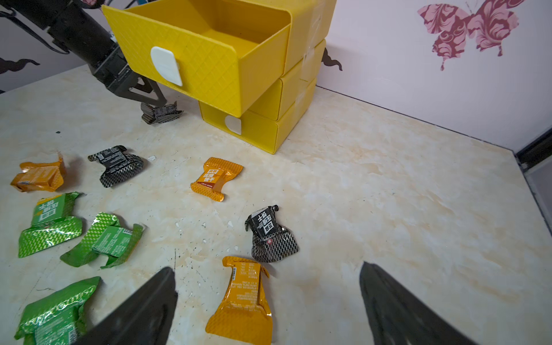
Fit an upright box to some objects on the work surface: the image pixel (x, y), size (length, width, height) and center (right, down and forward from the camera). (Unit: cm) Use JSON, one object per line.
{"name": "green snack packet", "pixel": [88, 249], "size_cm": [7.4, 6.4, 2.0], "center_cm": [-22.2, 8.7, 25.4]}
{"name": "black snack packet", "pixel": [272, 242], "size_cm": [6.5, 6.1, 2.2], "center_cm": [-0.9, 8.4, 28.3]}
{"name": "orange snack packet", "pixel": [217, 171], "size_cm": [7.6, 6.4, 2.2], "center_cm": [-10.4, 0.6, 33.4]}

